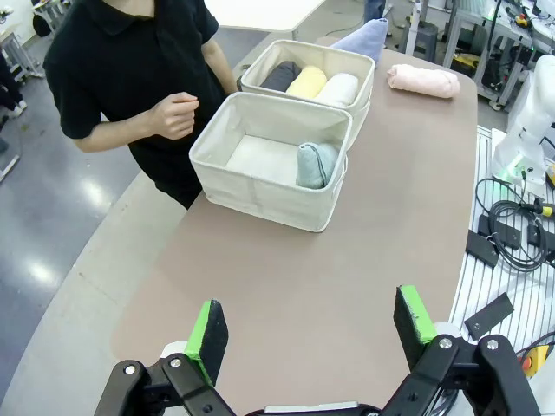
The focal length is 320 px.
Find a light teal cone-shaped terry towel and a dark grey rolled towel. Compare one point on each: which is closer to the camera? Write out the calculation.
Light teal cone-shaped terry towel: pixel (316, 165), depth ≈ 52.7 cm
Dark grey rolled towel: pixel (279, 75), depth ≈ 78.7 cm
Depths: 52.7 < 78.7
Closer to the camera: light teal cone-shaped terry towel
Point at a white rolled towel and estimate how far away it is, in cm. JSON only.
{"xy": [338, 88], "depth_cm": 72.6}
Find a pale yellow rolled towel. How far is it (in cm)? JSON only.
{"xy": [308, 83], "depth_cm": 74.5}
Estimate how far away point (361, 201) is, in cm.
66.4
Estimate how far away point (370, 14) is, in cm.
212.8
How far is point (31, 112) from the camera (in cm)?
254.7
